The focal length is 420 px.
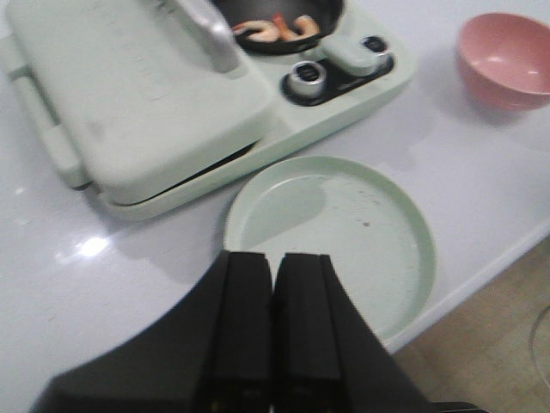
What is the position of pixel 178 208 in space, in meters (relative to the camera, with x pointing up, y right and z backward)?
(-0.021, -0.095, -0.409)

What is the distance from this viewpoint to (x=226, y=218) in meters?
0.41

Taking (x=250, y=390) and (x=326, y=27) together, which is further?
(x=326, y=27)

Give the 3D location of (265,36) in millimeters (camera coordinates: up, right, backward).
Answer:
(162, -12, -456)

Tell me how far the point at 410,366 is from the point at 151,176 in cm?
100.4

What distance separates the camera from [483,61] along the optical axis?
1.712ft

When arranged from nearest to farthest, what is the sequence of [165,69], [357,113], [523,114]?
[165,69], [357,113], [523,114]

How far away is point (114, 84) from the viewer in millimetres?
350

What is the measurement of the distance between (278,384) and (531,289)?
4.528 feet

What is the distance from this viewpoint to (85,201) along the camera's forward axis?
41.0 centimetres

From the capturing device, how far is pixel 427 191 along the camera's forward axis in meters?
0.43

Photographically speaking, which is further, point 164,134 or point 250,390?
point 164,134

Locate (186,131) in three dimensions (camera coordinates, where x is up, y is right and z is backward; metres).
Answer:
(0.044, -0.070, -0.330)

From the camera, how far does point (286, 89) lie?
413 mm

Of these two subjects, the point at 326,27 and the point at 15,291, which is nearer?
the point at 15,291

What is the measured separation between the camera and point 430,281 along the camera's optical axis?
1.184 feet

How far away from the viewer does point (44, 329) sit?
0.35 meters

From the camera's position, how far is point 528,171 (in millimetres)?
451

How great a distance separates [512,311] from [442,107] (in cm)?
93.6

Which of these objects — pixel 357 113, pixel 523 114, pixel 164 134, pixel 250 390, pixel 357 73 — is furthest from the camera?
pixel 523 114

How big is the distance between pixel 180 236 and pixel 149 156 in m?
0.10

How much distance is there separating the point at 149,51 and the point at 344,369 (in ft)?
1.16

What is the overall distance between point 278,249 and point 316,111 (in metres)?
0.14
